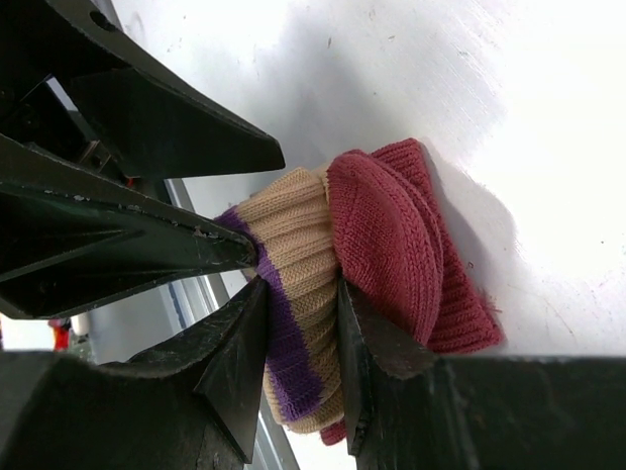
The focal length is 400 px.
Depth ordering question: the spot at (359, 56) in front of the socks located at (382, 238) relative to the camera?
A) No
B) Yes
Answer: A)
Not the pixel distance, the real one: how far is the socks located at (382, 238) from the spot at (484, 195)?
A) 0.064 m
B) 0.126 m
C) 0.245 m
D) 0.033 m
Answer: D)
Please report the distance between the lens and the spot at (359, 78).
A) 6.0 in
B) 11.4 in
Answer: A)
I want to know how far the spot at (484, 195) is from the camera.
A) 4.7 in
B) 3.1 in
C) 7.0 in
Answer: A)
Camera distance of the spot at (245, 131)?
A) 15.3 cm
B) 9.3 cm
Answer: A)
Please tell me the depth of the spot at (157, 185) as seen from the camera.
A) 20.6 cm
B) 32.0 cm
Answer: B)
